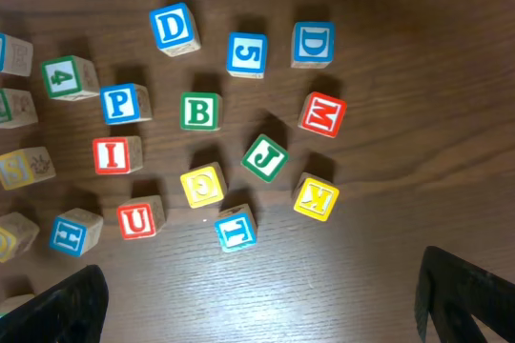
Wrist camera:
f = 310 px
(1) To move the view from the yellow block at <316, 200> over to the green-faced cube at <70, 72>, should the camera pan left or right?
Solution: left
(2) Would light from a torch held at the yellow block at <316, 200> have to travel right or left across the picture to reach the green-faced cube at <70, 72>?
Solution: left
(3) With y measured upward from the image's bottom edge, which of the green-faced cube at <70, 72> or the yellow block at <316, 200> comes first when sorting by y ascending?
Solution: the yellow block
